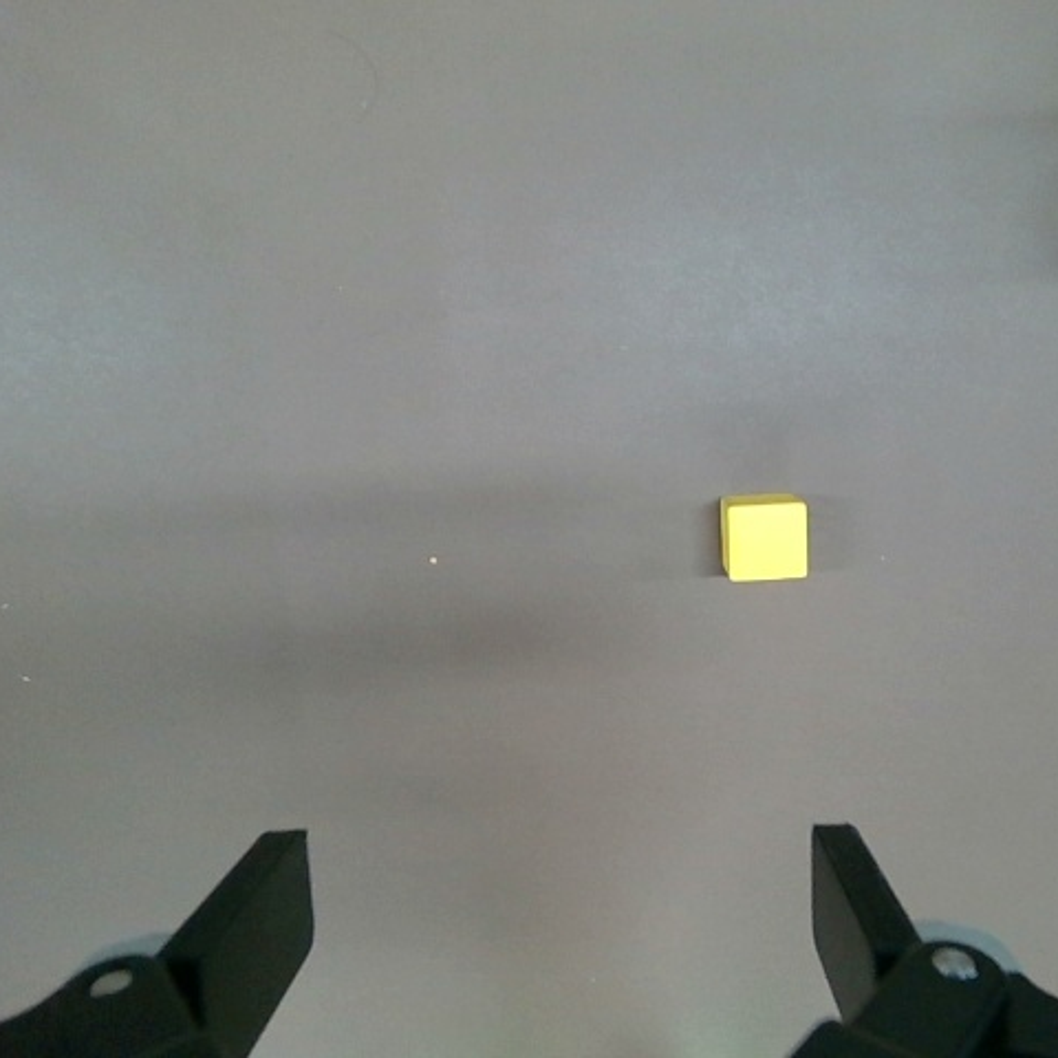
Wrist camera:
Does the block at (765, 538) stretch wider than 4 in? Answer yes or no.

no

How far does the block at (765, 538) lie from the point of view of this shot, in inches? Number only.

21.2

